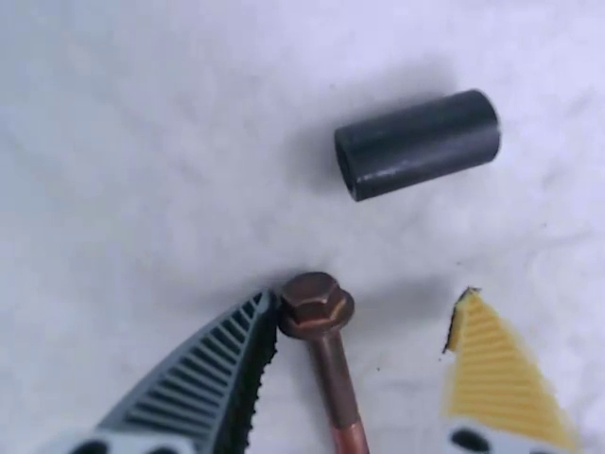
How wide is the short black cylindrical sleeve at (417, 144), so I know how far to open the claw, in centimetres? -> 1.9
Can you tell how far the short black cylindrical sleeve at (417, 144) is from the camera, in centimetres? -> 10.7
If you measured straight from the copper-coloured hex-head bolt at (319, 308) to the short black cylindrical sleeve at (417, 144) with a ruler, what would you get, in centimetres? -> 5.1
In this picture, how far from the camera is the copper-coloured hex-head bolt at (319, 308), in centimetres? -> 11.9
